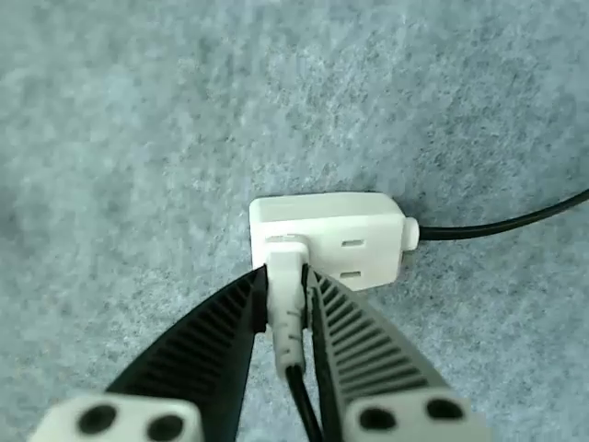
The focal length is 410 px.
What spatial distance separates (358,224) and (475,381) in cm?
12.3

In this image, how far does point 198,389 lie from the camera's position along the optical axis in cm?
8.4

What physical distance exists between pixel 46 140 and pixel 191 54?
4.9 cm

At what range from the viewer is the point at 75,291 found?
0.471 feet

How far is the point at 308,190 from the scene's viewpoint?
0.141 meters

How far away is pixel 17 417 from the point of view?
0.165 m

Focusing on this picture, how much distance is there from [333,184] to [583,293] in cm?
13.2

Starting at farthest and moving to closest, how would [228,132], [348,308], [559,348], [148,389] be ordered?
[559,348]
[228,132]
[348,308]
[148,389]

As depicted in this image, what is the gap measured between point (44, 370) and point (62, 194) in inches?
2.90

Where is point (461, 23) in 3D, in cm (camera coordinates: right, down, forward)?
(5.0, -5.9, 12.5)

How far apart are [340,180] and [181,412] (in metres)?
0.090

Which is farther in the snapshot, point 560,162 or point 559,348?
point 559,348

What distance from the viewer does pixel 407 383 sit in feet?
0.270

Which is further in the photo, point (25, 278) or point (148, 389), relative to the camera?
point (25, 278)

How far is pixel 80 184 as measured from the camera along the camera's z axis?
0.128m

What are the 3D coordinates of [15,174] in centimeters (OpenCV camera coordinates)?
(-8.3, -1.4, 12.3)

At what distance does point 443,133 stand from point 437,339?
0.304 ft

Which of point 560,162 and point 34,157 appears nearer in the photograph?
point 34,157

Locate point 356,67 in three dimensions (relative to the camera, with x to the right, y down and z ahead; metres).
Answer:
(0.019, -0.046, 0.125)

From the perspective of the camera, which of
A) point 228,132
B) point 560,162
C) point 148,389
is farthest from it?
point 560,162

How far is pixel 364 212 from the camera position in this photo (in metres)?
0.131

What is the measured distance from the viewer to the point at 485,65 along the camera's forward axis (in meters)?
0.132

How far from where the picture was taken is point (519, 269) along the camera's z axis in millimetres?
173
